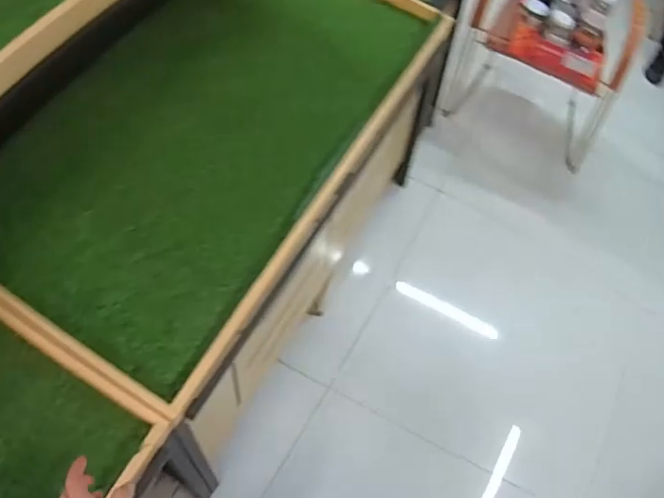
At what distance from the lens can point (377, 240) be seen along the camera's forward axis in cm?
193.2

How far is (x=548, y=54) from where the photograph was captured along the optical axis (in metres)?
1.68

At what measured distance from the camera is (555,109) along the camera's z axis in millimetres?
2284

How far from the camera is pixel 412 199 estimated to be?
1.95 metres

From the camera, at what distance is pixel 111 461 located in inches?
30.27

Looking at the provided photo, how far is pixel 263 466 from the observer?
1344 millimetres

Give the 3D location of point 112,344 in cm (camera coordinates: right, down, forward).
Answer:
(-34.9, 14.9, 86.9)

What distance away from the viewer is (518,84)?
7.639 ft

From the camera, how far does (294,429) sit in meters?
1.42

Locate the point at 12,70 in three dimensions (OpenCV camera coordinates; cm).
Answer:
(-37.3, -22.5, 59.6)

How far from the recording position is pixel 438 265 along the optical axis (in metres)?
2.02
